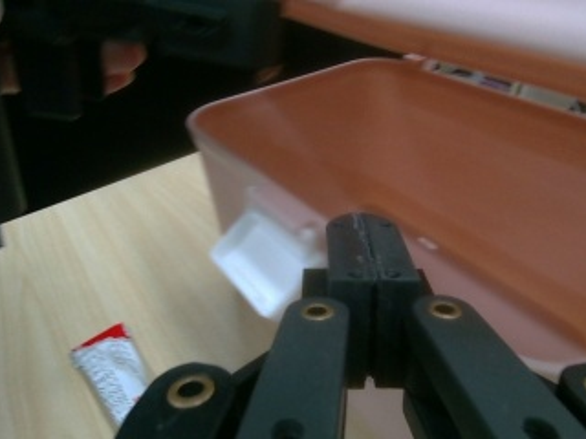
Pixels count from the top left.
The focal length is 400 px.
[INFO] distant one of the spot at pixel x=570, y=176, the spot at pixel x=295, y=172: The spot at pixel x=295, y=172.
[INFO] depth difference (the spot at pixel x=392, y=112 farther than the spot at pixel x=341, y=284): 22.3 centimetres.
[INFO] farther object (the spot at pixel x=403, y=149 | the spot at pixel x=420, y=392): The spot at pixel x=403, y=149.
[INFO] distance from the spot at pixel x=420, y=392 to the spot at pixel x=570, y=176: 20.6 centimetres.
